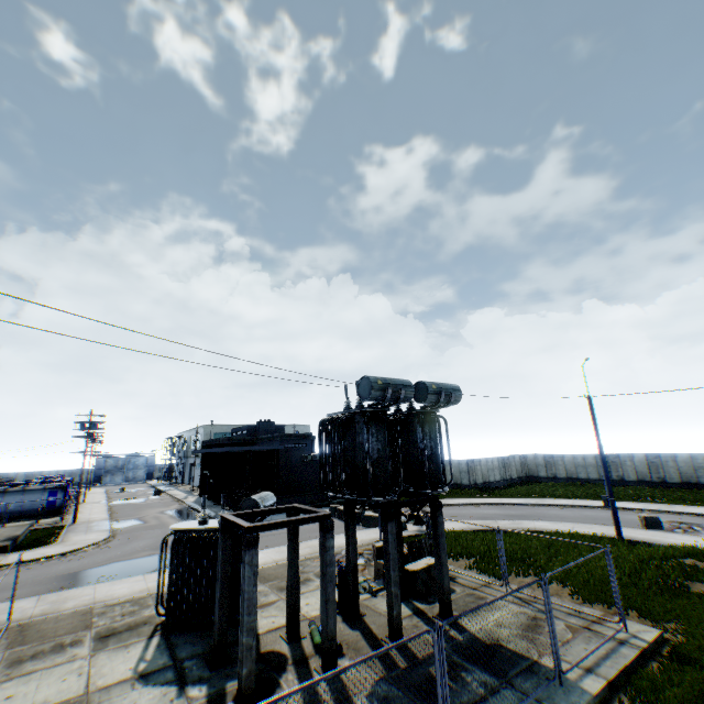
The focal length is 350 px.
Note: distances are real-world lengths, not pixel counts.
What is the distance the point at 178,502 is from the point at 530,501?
39606mm

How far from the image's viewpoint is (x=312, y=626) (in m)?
10.7

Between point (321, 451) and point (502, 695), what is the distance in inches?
293

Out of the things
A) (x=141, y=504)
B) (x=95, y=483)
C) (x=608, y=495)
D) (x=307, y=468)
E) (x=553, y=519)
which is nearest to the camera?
(x=608, y=495)

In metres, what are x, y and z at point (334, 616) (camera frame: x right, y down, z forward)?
(-0.44, 6.89, 9.16)

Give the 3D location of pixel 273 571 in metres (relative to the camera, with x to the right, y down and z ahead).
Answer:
(-3.66, 10.20, 16.36)

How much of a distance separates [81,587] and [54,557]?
844 centimetres

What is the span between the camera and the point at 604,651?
9.16 metres

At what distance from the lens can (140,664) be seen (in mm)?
9469

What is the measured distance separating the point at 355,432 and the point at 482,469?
37.3 m

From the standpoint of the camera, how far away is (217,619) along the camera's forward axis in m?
9.51

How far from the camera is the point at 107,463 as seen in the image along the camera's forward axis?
255 feet

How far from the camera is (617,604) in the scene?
10211mm

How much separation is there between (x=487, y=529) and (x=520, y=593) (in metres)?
10.2

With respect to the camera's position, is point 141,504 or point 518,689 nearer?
point 518,689

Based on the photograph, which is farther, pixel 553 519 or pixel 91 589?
pixel 553 519

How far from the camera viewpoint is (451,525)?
24.0 metres

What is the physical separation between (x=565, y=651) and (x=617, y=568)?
628 centimetres

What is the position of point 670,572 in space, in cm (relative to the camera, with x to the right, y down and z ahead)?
(1173, 812, 1296)

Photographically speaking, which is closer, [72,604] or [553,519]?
[72,604]

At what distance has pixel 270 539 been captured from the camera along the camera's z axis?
23.1 m

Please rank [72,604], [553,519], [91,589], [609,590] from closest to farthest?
[609,590], [72,604], [91,589], [553,519]

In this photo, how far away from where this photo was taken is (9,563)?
1956cm
